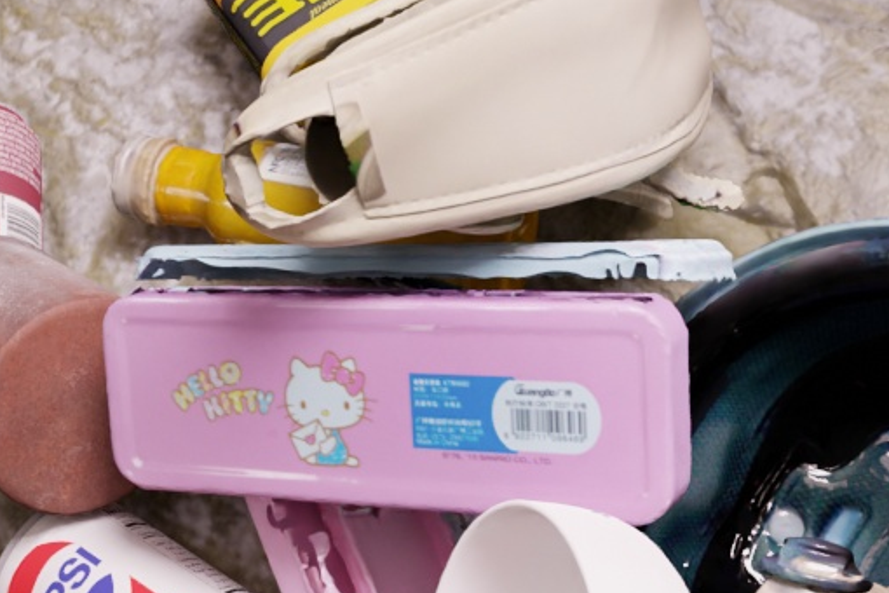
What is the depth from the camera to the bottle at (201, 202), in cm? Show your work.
Edge pixels: (111, 165), (530, 240)
Physical size across the view: about 18.5 cm
Size in the image = sqrt((530 - 111)^2 + (240 - 165)^2) = 426 px
Focal length: about 1600 px
Distance from the camera = focal length * physical size / size in the image = 1600 * 18.5 / 426 = 69.5 cm
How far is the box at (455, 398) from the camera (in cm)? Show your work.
Edge pixels: (108, 383), (691, 383)
Physical size across the view: about 20.7 cm
Size in the image = 691 - 108 = 583 px
Distance from the camera = focal length * physical size / size in the image = 1600 * 20.7 / 583 = 56.8 cm
